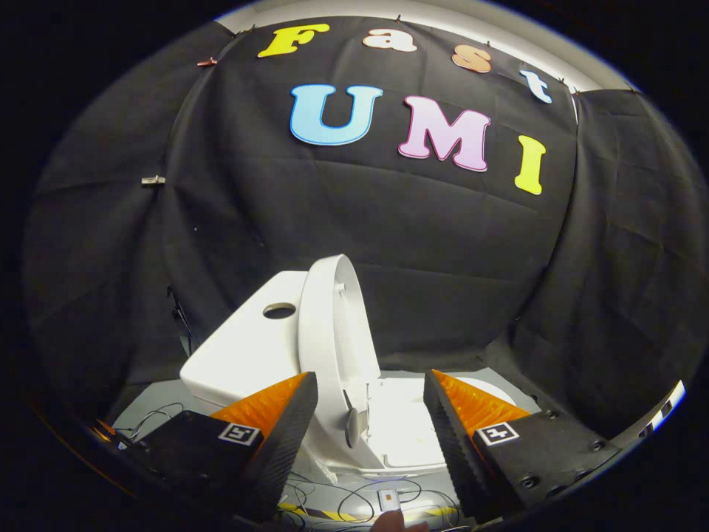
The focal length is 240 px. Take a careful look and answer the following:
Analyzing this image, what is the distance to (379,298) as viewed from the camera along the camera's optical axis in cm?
91.1

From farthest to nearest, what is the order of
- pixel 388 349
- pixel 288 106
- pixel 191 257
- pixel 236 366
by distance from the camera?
pixel 388 349
pixel 191 257
pixel 288 106
pixel 236 366

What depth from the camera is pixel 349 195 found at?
0.777 m

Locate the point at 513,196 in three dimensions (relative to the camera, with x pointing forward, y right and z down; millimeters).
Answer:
(784, 631, -334)

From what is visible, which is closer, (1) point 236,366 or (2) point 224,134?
(1) point 236,366

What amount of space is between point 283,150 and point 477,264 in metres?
0.874

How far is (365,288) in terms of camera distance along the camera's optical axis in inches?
35.14

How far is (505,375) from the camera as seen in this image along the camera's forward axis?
3.124ft

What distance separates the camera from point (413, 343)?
1.017 meters

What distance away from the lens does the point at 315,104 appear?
0.665m

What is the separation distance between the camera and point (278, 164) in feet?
2.405

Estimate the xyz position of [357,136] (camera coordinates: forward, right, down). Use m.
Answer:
(0.713, 0.001, -0.506)

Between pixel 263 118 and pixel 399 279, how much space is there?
0.867 metres

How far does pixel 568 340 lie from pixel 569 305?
0.625 ft

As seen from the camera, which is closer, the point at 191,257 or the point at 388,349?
the point at 191,257

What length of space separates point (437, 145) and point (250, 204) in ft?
2.293

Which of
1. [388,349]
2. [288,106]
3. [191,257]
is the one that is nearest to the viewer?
[288,106]

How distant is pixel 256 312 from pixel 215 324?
94.2cm

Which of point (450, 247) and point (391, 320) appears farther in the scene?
point (391, 320)

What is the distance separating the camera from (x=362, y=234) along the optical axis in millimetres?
822

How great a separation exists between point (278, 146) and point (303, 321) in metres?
0.763

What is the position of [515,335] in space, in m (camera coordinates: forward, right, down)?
(1.026, 0.850, 0.416)

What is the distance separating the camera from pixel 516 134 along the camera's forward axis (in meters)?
0.695
